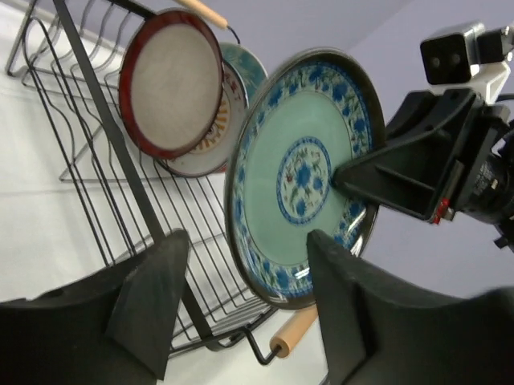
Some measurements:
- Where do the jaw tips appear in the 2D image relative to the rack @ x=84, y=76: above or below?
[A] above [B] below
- [B]
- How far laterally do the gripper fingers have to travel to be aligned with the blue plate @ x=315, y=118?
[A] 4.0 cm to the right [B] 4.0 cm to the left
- [A]
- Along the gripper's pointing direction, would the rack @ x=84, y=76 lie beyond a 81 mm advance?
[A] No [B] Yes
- [B]
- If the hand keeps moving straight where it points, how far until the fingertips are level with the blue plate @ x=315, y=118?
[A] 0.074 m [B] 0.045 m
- [A]
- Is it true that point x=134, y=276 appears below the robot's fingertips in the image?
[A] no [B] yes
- [B]
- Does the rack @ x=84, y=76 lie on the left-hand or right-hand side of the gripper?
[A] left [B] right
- [A]
